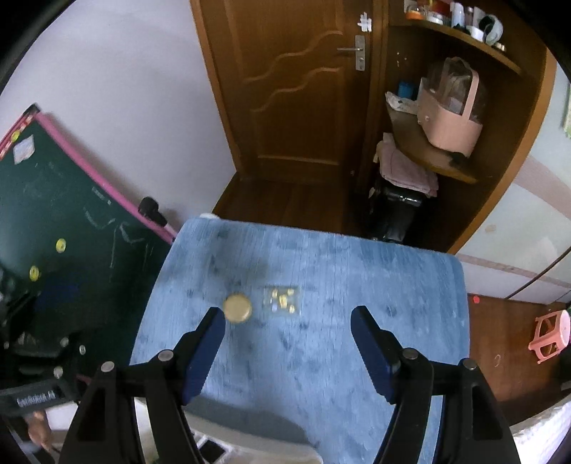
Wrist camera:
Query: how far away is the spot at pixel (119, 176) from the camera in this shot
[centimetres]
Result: 58.9
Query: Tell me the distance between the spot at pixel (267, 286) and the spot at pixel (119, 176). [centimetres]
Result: 69.6
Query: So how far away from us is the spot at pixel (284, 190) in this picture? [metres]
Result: 1.419
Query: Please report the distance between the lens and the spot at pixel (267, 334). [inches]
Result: 13.7
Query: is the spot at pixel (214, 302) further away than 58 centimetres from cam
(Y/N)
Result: N
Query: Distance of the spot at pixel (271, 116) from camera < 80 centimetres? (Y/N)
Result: N
